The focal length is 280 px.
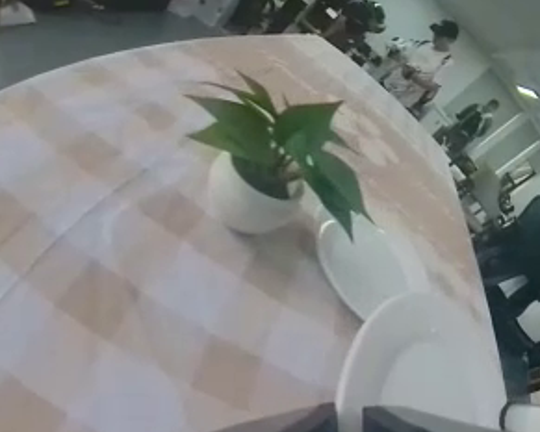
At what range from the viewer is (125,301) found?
0.443 ft

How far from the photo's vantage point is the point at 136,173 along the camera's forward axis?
18.9 cm

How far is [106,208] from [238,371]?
119 millimetres

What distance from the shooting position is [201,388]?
0.401ft

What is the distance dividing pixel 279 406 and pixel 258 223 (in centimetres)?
10.9

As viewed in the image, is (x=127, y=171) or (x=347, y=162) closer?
(x=127, y=171)

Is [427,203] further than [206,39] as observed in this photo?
Yes

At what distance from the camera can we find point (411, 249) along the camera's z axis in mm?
286

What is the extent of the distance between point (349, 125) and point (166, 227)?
37.9cm

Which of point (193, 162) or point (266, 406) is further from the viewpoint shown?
point (193, 162)

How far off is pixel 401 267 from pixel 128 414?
0.879 ft

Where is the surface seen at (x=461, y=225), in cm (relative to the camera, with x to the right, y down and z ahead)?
(39.6, 0.7, 49.3)

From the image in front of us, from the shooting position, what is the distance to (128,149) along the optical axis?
0.652ft

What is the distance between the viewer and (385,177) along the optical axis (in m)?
0.402

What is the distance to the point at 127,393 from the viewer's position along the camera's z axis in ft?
0.352

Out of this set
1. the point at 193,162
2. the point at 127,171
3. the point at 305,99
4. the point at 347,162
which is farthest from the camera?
the point at 305,99

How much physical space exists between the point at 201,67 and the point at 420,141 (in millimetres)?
633

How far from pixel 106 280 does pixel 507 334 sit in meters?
2.765

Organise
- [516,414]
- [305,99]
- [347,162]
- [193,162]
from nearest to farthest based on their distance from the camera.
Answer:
[516,414], [193,162], [347,162], [305,99]

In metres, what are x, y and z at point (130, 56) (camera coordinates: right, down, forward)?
(-0.147, -0.163, 0.273)

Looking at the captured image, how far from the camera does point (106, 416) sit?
3.84 inches

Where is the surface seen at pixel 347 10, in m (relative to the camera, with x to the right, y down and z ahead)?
(0.837, -2.714, 3.202)

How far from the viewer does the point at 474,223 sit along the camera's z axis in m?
1.733
